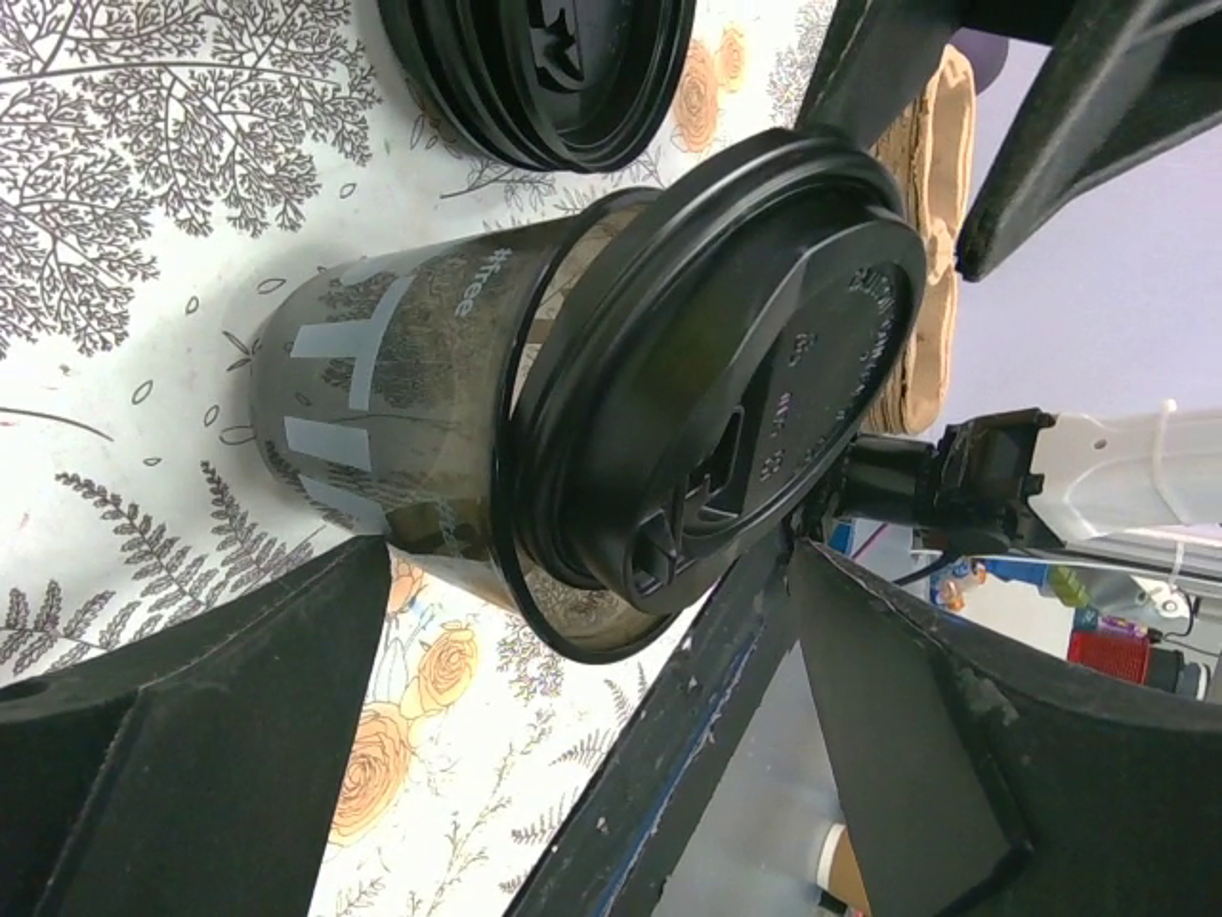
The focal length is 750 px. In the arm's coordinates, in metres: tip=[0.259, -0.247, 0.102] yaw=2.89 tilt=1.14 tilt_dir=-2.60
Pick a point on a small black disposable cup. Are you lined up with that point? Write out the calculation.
Small black disposable cup: at (392, 363)
Where the gripper would land, going straight down: (589, 555)
Gap right in the picture ≈ -0.027 m
Gap up in the picture ≈ 0.038 m
Picture right, in the arm's axes = (cos(yaw), sin(yaw)) = (cos(2.89), sin(2.89)) = (-0.969, 0.249)
Picture up, in the arm's axes = (-sin(yaw), cos(yaw)) = (-0.249, -0.969)
Move = gap right * picture right + gap up * picture up = -0.027 * (-0.969, 0.249) + 0.038 * (-0.249, -0.969) = (0.017, -0.044) m
Target = tip + move = (0.259, -0.247) + (0.017, -0.044) = (0.276, -0.291) m
Length of the move = sqrt(0.017^2 + (-0.044)^2) = 0.047 m
Lined up (within 0.02 m)? 0.047 >= 0.02, so no
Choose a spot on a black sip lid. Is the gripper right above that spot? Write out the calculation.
Black sip lid: at (506, 67)
Where the gripper would land, going straight down: (589, 555)
Gap right in the picture ≈ 0.022 m (measured in the arm's xy plane; from this camera angle, the point appears left of the landing spot)
Gap up in the picture ≈ 0.104 m
Picture right, in the arm's axes = (cos(yaw), sin(yaw)) = (cos(2.89), sin(2.89)) = (-0.969, 0.249)
Picture up, in the arm's axes = (-sin(yaw), cos(yaw)) = (-0.249, -0.969)
Move = gap right * picture right + gap up * picture up = 0.022 * (-0.969, 0.249) + 0.104 * (-0.249, -0.969) = (-0.047, -0.095) m
Target = tip + move = (0.259, -0.247) + (-0.047, -0.095) = (0.212, -0.342) m
Length of the move = sqrt((-0.047)^2 + (-0.095)^2) = 0.106 m
Lined up (within 0.02 m)? 0.106 >= 0.02, so no
